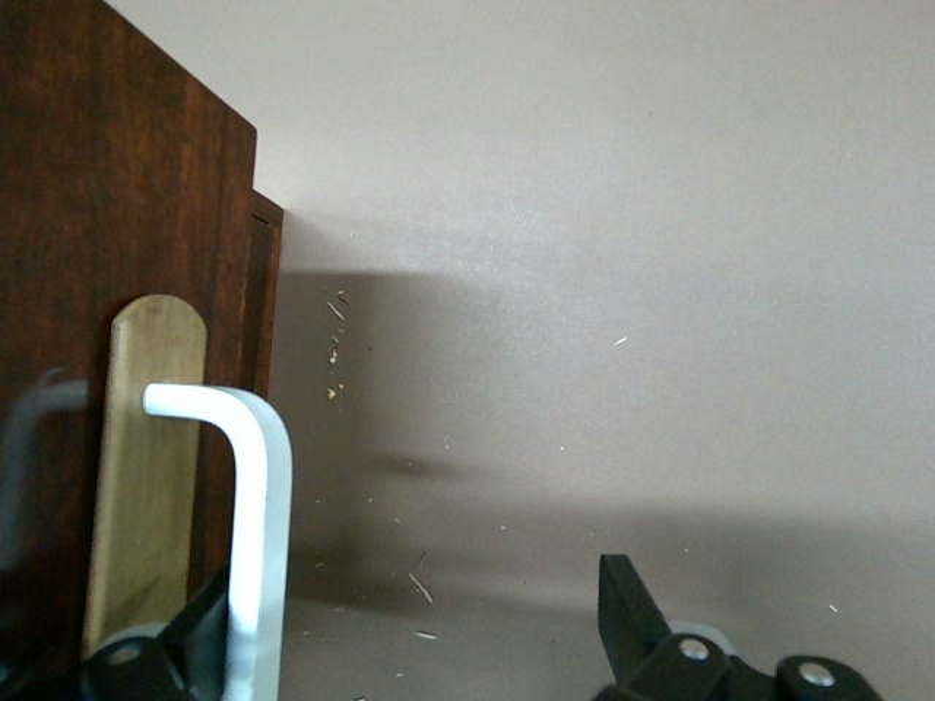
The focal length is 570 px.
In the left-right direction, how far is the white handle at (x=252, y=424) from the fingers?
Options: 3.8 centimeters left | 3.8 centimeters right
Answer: 3.8 centimeters left
